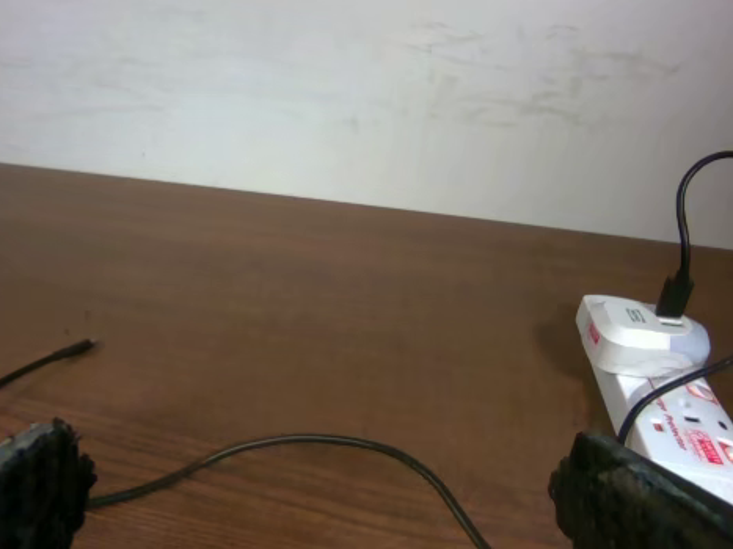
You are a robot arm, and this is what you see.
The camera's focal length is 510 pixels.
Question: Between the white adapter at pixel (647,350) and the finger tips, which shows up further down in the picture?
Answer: In the picture, the finger tips appear further down.

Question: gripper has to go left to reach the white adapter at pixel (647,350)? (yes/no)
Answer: no

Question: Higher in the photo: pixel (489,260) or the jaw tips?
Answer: In the photo, pixel (489,260) appears higher than the jaw tips.

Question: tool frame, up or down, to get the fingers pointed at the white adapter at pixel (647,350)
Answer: Go down.

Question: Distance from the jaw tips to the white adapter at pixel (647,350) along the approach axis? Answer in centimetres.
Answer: Still 20.0 cm.

